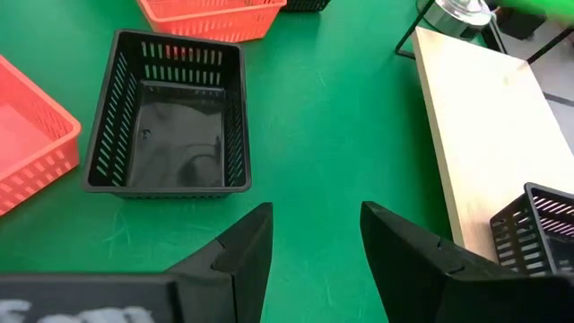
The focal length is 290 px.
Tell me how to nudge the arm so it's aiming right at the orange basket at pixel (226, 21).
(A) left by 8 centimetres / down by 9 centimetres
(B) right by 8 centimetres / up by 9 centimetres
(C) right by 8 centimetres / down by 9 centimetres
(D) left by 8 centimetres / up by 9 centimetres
(D) left by 8 centimetres / up by 9 centimetres
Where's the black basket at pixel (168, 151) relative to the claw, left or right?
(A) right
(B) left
(B) left
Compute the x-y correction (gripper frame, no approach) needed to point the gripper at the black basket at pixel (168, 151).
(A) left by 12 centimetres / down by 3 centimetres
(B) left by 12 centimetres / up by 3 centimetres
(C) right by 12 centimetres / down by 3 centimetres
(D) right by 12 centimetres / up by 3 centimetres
(A) left by 12 centimetres / down by 3 centimetres
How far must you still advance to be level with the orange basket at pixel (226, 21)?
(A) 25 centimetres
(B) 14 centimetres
(A) 25 centimetres
